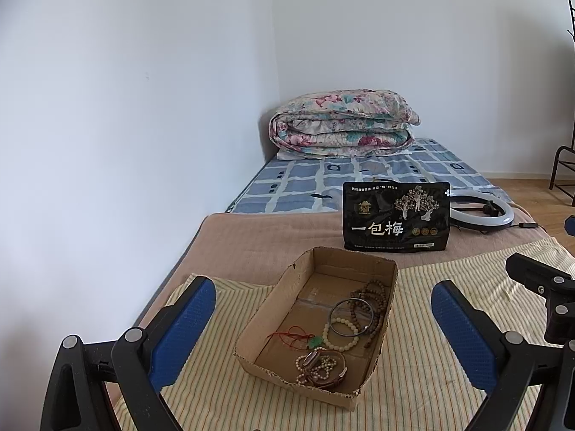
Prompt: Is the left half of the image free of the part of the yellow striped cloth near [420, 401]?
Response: yes

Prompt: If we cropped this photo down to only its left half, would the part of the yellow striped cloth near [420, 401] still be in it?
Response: no

